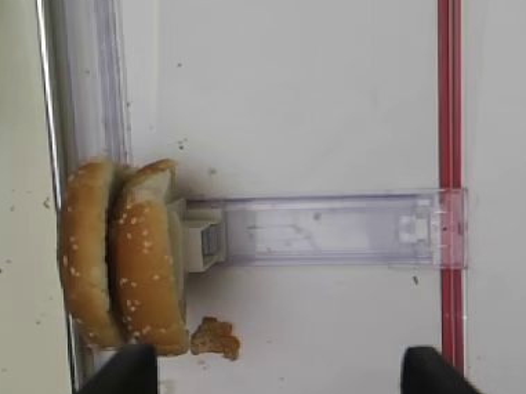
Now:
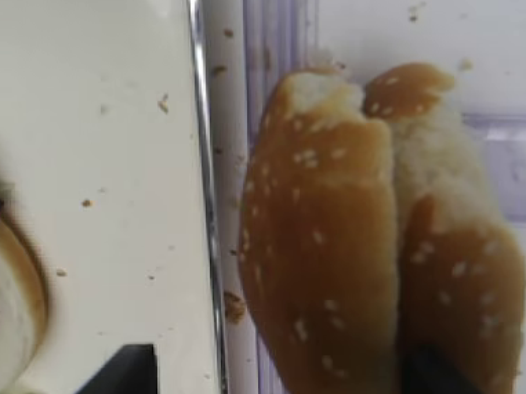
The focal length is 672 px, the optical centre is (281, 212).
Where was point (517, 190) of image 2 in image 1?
[252, 244]
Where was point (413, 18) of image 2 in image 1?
[181, 147]
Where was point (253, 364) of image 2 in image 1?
hidden
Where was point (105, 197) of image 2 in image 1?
[10, 266]
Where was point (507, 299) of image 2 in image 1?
[154, 231]
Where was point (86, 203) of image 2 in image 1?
out of view
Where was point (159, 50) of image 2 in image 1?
[44, 171]
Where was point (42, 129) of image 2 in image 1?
out of view
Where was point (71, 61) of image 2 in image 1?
out of view
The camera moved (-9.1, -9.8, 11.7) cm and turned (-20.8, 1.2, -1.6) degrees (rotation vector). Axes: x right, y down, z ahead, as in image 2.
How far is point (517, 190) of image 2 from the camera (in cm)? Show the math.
Match in image 1: (252, 244)
Lens distortion: small
With the camera's turn undone = (252, 244) rotated by (20.8, -1.2, 1.6) degrees = (239, -8)
Shift in x = 239 - 517 = -278 px
Pixels from centre = 239 - 281 = -42 px
Depth = (focal length * move right - pixels from centre * move ahead) / shift = (672 * (-9.1) - (-42) * 11.7) / (-278) = (-6115.2 - (-491.4)) / (-278) = -5623.8 / (-278) = 20.2 cm
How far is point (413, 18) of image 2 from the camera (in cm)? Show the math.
Match in image 1: (181, 147)
Lens distortion: small
With the camera's turn undone = (181, 147) rotated by (20.8, -1.2, 1.6) degrees = (160, -125)
Shift in x = 160 - 413 = -253 px
Pixels from centre = 160 - 281 = -121 px
Depth = (focal length * move right - pixels from centre * move ahead) / shift = (672 * (-9.1) - (-121) * 11.7) / (-253) = (-6115.2 - (-1415.7)) / (-253) = -4699.5 / (-253) = 18.6 cm
